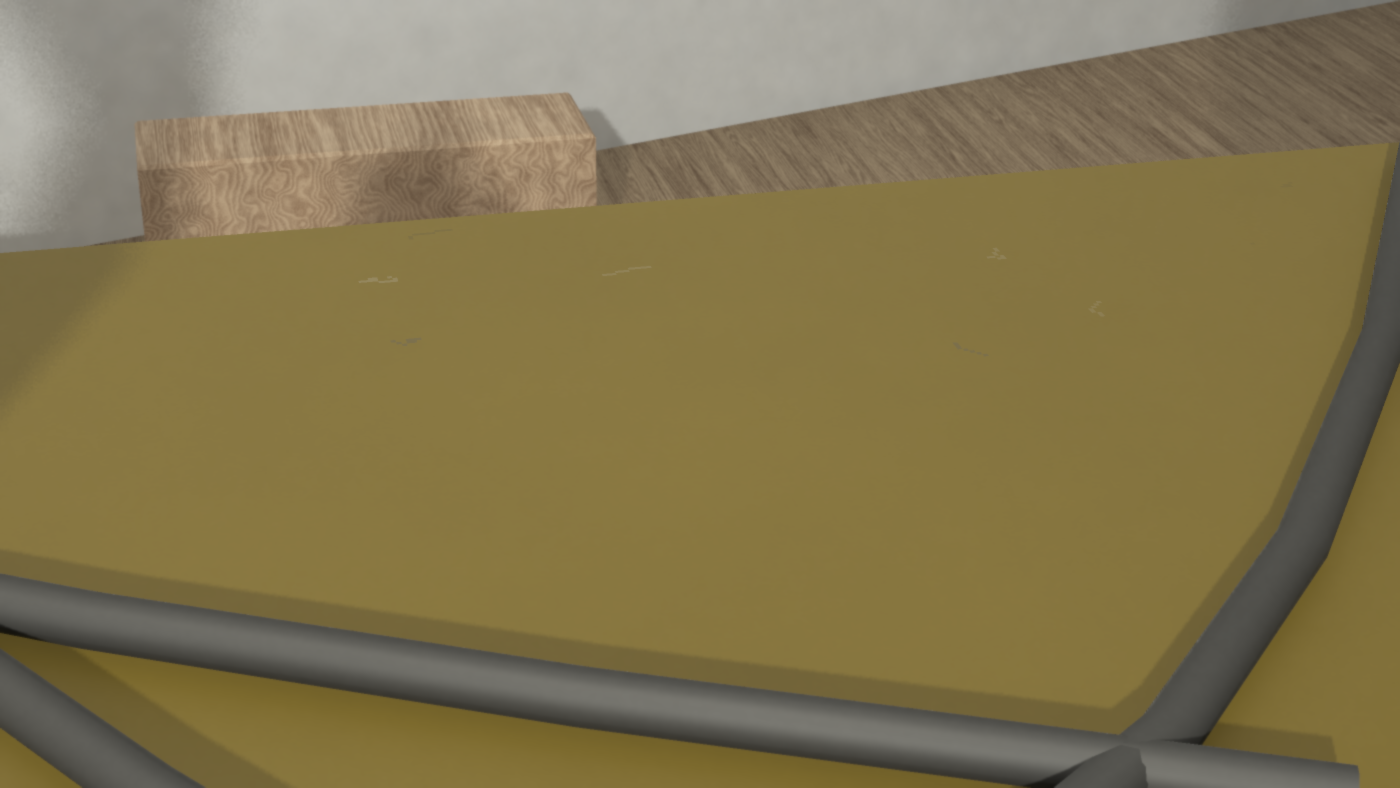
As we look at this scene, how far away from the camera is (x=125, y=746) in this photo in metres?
0.20

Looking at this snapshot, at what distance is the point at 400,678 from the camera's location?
21.7 cm

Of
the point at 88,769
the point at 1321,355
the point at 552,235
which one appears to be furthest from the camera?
the point at 552,235

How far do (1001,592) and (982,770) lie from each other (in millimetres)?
37

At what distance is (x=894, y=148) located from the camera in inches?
112.71

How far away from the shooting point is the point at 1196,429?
0.28 meters

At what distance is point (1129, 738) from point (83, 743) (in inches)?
4.02

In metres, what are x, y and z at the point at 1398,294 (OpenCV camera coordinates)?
(0.100, -0.014, 0.301)

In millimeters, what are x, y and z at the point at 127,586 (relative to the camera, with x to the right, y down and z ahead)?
(-65, 22, 238)

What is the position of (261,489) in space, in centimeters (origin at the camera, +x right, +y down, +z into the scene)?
(-5.4, 1.2, 25.8)

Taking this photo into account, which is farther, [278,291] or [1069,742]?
[278,291]

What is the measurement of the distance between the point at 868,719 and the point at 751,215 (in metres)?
0.14

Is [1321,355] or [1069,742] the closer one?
[1069,742]

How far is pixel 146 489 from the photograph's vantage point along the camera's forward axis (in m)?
0.26

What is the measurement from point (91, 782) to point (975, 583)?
100mm

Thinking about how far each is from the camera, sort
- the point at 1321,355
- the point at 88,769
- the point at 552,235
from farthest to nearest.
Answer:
1. the point at 552,235
2. the point at 1321,355
3. the point at 88,769

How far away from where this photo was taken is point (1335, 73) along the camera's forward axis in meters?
3.18

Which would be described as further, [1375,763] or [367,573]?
[367,573]

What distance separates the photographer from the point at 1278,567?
0.23 metres

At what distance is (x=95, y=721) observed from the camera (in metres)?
0.21

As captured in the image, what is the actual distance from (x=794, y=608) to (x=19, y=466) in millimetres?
100

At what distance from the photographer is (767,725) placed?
210 mm

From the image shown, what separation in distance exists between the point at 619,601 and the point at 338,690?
0.112ft
